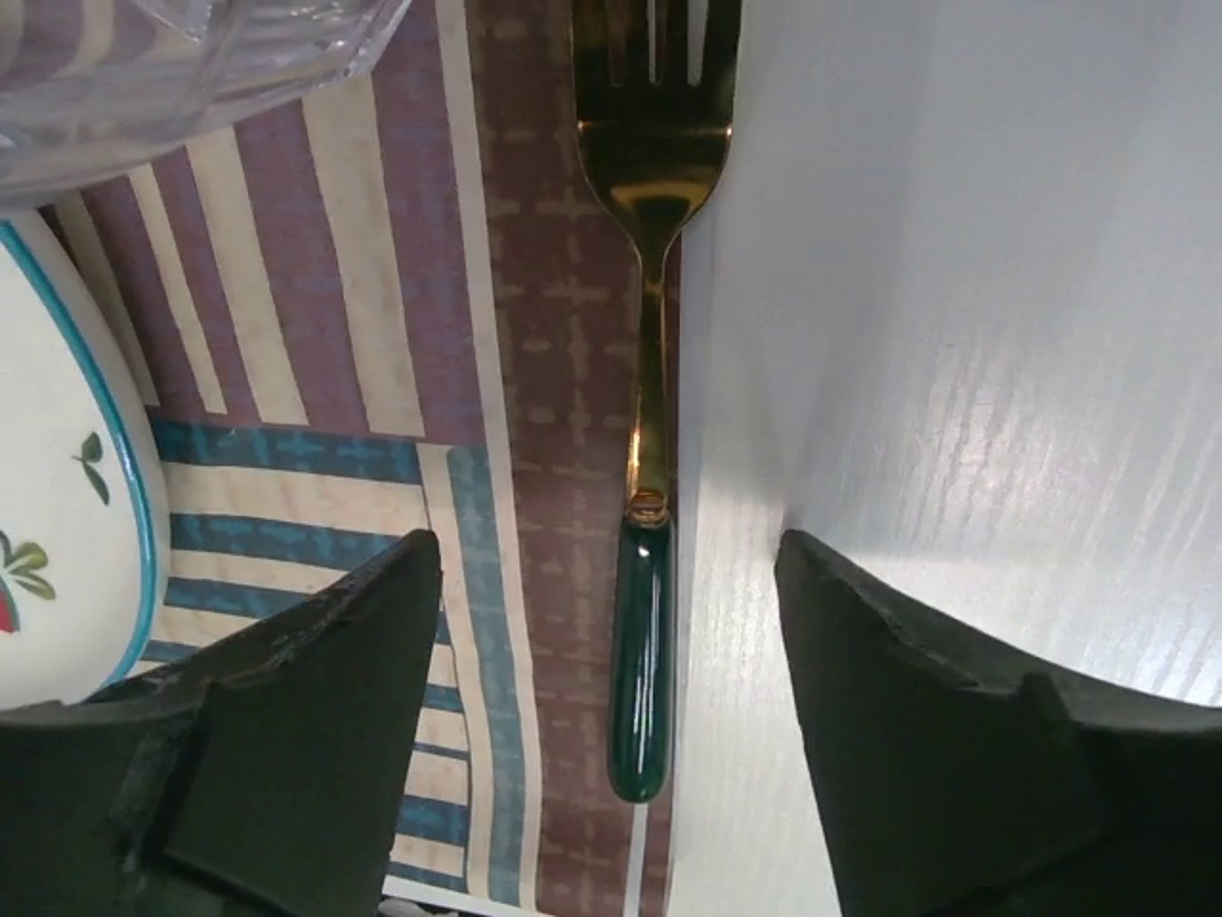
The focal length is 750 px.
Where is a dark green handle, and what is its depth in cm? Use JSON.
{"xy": [642, 654], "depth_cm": 16.3}
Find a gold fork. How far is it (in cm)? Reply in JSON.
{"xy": [652, 125], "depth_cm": 11.3}
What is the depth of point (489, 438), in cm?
15.0
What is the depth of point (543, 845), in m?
0.20
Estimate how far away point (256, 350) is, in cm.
14.9
